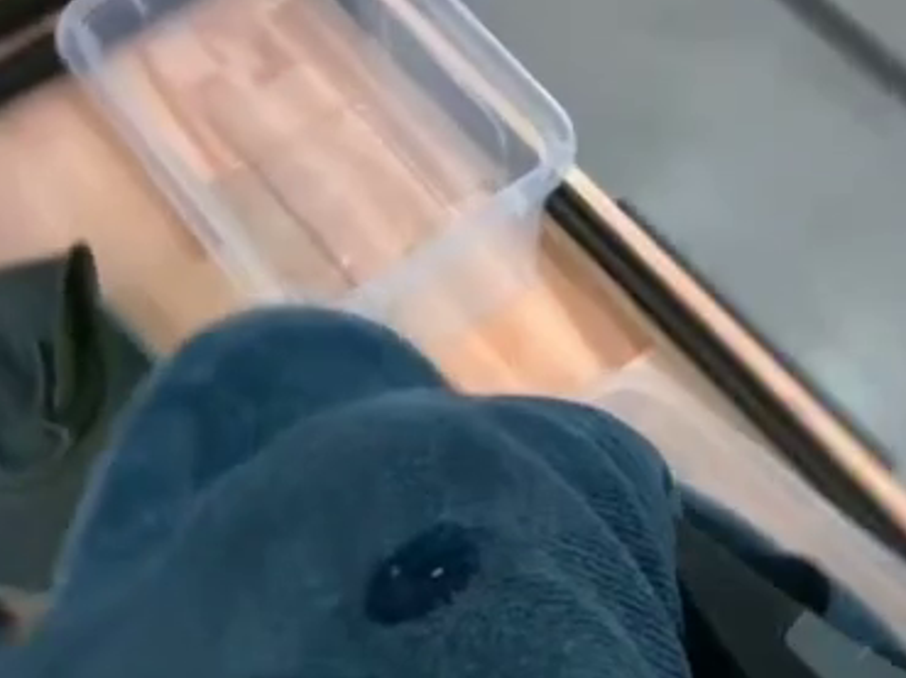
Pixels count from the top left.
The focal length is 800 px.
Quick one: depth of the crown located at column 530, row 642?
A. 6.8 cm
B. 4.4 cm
A. 6.8 cm
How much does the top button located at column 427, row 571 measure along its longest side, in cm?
1.2 cm.
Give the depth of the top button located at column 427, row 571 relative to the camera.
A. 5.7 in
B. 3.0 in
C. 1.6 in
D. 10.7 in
B. 3.0 in
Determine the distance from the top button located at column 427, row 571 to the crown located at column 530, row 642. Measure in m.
0.014 m.
